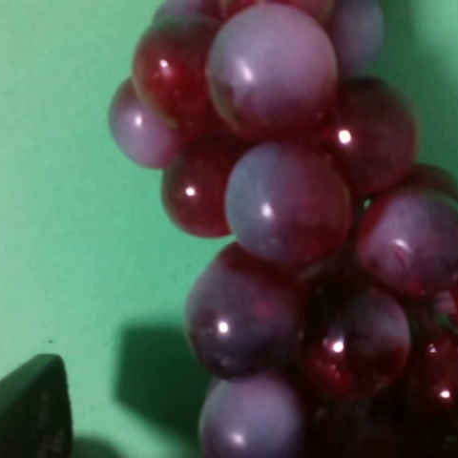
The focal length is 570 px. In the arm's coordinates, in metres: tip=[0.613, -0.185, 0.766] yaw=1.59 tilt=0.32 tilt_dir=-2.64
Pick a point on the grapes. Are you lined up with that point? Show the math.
Grapes: at (295, 218)
Where the gripper would land: (286, 380)
Error right in the image ≈ 0.005 m
Error up in the image ≈ 0.037 m
Image right, in the arm's axes = (cos(yaw), sin(yaw)) = (cos(1.59), sin(1.59)) = (-0.019, 1.000)
Image up, in the arm's axes = (-sin(yaw), cos(yaw)) = (-1.000, -0.019)
Move = error right * image right + error up * image up = 0.005 * (-0.019, 1.000) + 0.037 * (-1.000, -0.019) = (-0.037, 0.004) m
New position = tip + move = (0.613, -0.185) + (-0.037, 0.004) = (0.576, -0.181) m
Distance to move = sqrt((-0.037)^2 + 0.004^2) = 0.037 m
Lined up (within 0.02 m)? 0.037 >= 0.02, so no
